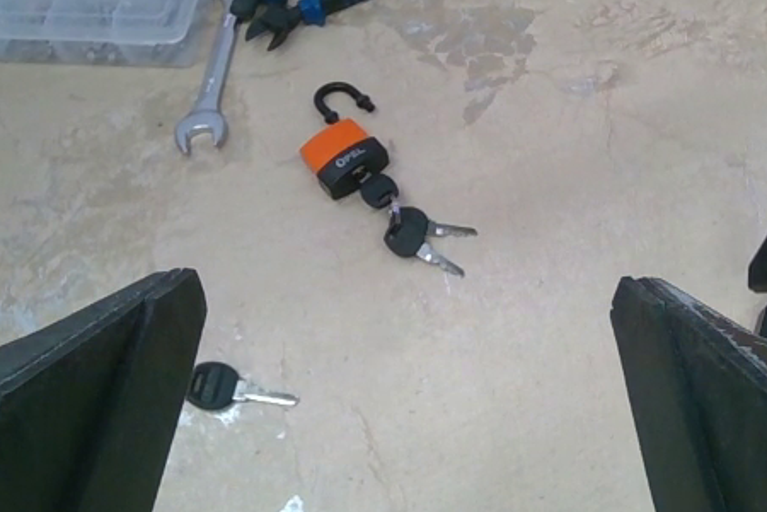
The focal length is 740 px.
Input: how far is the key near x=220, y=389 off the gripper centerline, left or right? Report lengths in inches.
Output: 4.7 left
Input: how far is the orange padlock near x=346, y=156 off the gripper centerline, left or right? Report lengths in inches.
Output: 2.1 left
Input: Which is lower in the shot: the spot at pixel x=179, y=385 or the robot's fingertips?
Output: the spot at pixel x=179, y=385
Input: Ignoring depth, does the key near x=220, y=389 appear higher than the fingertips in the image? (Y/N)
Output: N
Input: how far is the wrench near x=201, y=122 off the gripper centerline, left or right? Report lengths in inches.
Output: 6.3 left
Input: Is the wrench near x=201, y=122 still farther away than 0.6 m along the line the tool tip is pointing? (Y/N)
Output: N
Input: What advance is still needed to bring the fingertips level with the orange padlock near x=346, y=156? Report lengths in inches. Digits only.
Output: 9.3
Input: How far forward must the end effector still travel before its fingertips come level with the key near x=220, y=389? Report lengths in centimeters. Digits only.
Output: 10.1
